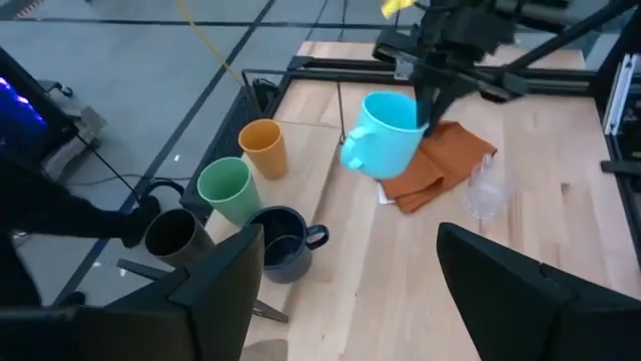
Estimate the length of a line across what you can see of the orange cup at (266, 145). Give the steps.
Real size ≈ 11.5 cm
Edges: (250, 122), (285, 172)
Apparent size = √((285 − 250)² + (172 − 122)²) = 61 px
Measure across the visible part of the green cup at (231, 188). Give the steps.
Real size ≈ 7.9 cm
Edges: (214, 206), (249, 171)
Apparent size = √((249 − 214)² + (206 − 171)²) = 49 px
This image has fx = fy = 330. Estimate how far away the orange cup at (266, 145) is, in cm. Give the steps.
Distance = focal length × real size ÷ apparent size = 330 × 11.5 ÷ 61 = 62.2 cm
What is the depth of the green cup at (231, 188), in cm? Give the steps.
Distance = focal length × real size ÷ apparent size = 330 × 7.9 ÷ 49 = 53.2 cm
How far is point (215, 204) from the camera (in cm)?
48.6
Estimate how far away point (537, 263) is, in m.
0.075
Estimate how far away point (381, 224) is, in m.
0.611
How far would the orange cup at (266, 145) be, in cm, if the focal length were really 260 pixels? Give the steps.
Distance = focal length × real size ÷ apparent size = 260 × 11.5 ÷ 61 = 49.0 cm
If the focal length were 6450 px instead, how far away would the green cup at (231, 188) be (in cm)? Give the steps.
Distance = focal length × real size ÷ apparent size = 6450 × 7.9 ÷ 49 = 1039.9 cm
